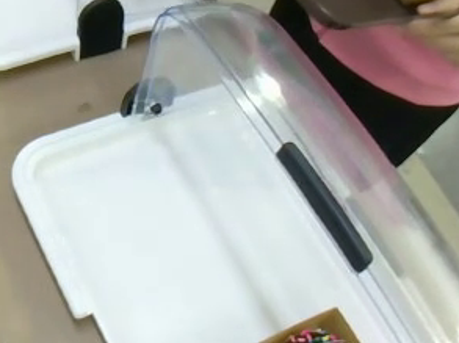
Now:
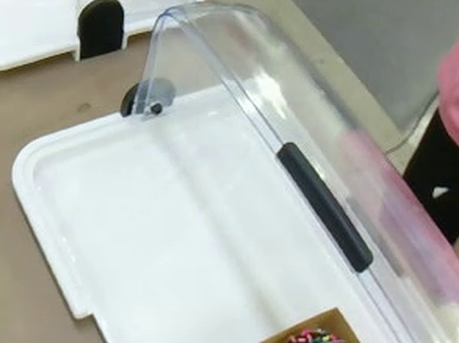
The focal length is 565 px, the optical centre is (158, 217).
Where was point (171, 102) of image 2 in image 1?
[171, 102]
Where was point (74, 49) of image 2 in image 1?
[74, 49]
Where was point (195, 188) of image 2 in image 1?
[194, 188]
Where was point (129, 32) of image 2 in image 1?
[129, 31]
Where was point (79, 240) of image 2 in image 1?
[78, 240]
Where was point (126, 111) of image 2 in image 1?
[125, 111]
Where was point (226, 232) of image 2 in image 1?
[226, 232]
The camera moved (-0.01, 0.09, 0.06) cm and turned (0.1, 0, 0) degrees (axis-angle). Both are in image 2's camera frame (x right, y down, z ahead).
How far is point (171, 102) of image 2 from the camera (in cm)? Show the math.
Same point in image 1: (171, 102)
Lens distortion: small
Without the rotation = (171, 102) rotated by (-0.1, 0, 0) degrees = (171, 103)
Disparity in y = 103 - 102 = 1 px, too small to triangulate
Depth by eye: about 56.0 cm
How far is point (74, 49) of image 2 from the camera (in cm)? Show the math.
Same point in image 1: (74, 49)
Lens distortion: too large to triangulate
Depth by eye: about 60.6 cm
